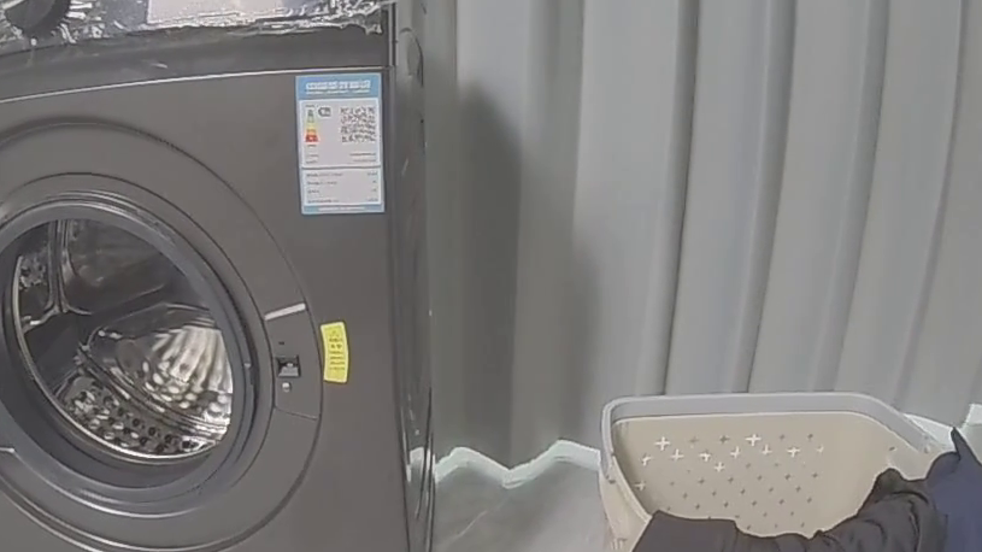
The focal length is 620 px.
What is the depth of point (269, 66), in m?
0.454
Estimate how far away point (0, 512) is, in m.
0.586
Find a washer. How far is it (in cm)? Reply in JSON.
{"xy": [123, 318], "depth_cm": 84.1}
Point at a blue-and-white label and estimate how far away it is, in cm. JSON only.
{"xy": [340, 106], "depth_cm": 46.8}
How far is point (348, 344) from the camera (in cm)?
53.5
